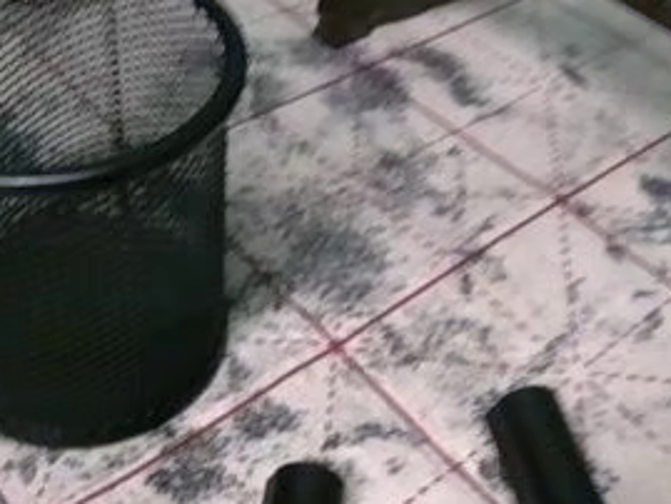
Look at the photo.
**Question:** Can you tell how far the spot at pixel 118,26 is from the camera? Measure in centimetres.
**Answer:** around 25.7 centimetres

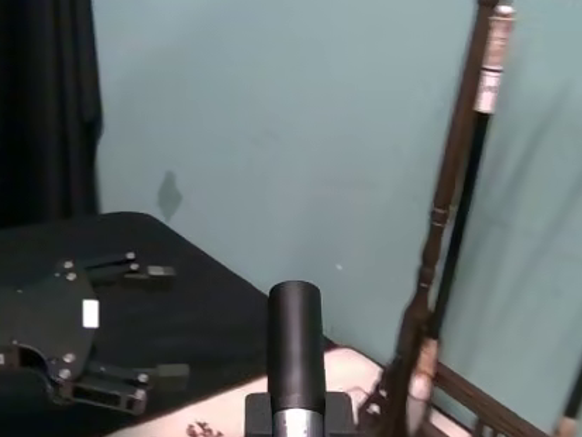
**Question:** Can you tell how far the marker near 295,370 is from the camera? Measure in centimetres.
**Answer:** around 16.4 centimetres

